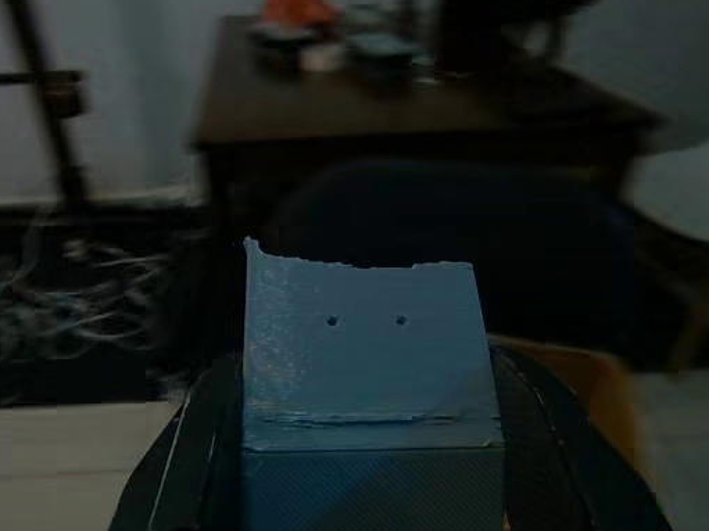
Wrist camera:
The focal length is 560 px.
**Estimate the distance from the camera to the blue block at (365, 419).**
8.4 centimeters

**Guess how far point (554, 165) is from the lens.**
88.5 centimeters

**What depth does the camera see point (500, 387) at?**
9.1 centimeters

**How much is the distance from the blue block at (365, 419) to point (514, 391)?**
2.5 centimeters

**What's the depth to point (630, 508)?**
6.9 centimeters

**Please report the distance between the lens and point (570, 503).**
7.4 centimeters

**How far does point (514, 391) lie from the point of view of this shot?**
9.1 centimeters

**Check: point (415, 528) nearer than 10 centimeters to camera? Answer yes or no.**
yes

